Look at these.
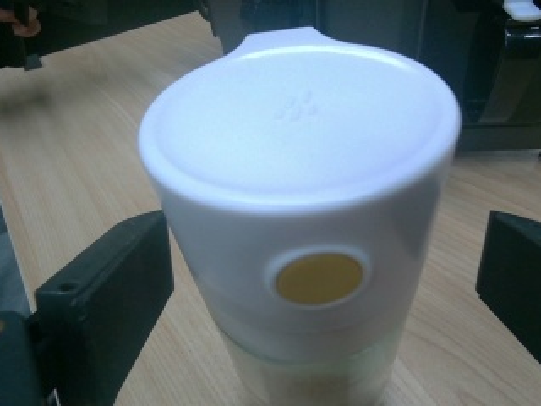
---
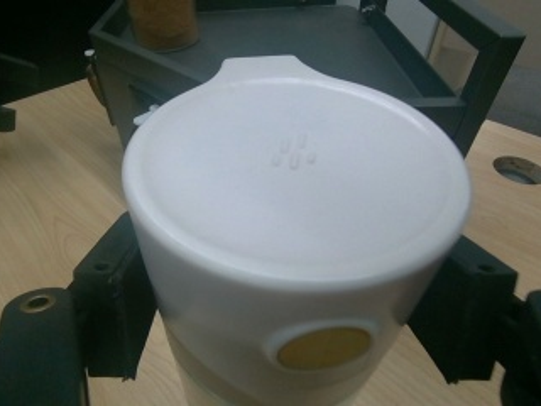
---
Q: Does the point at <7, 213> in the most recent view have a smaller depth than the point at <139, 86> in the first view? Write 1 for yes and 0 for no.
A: 1
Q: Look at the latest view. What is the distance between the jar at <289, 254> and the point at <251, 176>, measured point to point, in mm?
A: Roughly 17 mm.
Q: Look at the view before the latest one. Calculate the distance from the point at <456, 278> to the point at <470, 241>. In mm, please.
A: Roughly 30 mm.
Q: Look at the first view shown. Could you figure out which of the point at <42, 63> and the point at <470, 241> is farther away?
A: The point at <42, 63>.
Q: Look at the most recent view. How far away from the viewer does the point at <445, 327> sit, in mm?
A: Roughly 78 mm.
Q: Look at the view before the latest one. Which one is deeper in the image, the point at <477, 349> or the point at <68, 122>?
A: The point at <68, 122>.
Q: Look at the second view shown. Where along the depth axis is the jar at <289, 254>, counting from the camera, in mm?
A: Roughly 50 mm.
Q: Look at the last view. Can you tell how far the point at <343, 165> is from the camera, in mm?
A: Roughly 64 mm.
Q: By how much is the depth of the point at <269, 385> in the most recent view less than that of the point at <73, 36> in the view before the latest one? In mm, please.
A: 422 mm.
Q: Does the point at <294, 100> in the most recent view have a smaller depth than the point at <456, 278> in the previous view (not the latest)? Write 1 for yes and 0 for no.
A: 1
